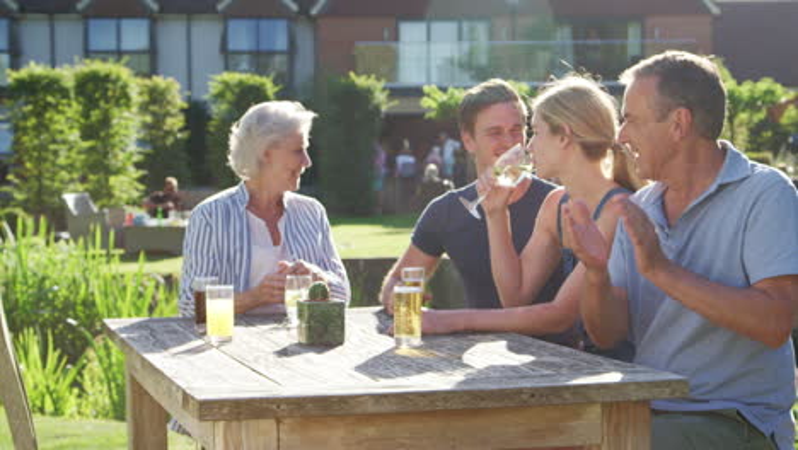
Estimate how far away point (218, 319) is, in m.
3.77
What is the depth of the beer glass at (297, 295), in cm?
409.4
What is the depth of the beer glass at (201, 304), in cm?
407.0
